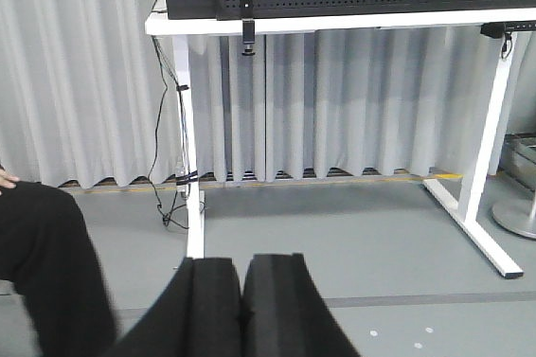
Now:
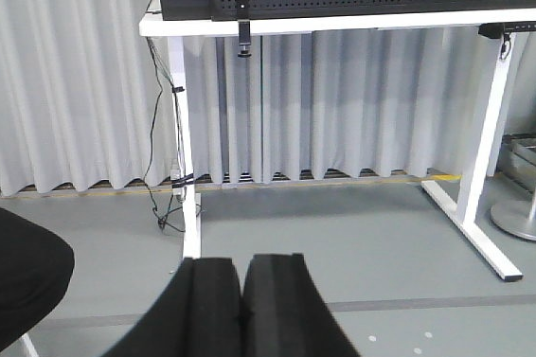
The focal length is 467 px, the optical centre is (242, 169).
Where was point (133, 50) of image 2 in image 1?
[138, 50]
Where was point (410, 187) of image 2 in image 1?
[412, 186]
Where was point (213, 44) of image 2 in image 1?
[217, 44]
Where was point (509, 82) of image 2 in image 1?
[511, 82]
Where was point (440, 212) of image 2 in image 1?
[442, 210]
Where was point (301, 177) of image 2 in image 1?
[304, 176]
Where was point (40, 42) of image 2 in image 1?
[47, 41]
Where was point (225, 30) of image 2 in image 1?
[230, 29]
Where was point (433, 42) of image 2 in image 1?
[435, 41]
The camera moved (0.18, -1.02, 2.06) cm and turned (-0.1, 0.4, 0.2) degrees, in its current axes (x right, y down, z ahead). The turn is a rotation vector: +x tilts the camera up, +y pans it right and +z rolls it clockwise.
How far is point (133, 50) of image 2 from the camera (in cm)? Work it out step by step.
In image 1: (138, 50)
Lens distortion: small
With the camera's turn undone = (138, 50) rotated by (0.1, -0.4, -0.2) degrees = (134, 49)
Parallax in x = 134 − 133 = 1 px, too small to triangulate
Depth ≈ 187.5 cm
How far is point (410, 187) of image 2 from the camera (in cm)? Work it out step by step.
In image 1: (412, 186)
Lens distortion: small
With the camera's turn undone = (412, 186) rotated by (0.1, -0.4, -0.2) degrees = (408, 185)
Parallax in x = 408 − 410 = -2 px, too small to triangulate
Depth ≈ 212.2 cm
